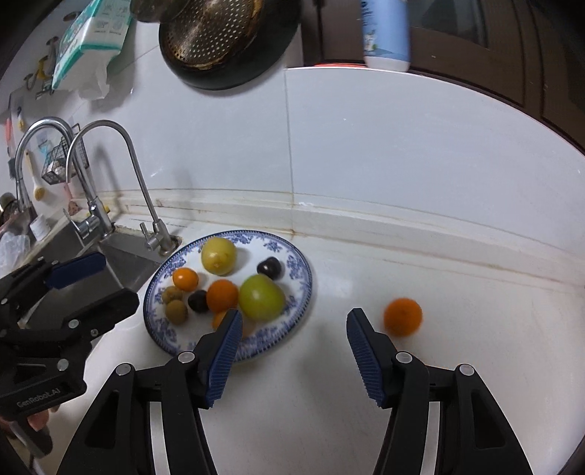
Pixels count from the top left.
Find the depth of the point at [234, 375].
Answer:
0.184 m
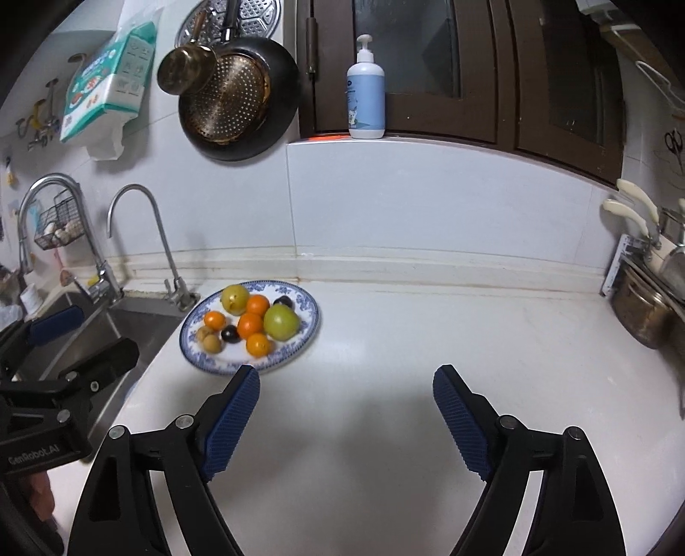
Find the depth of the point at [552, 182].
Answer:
0.336 m
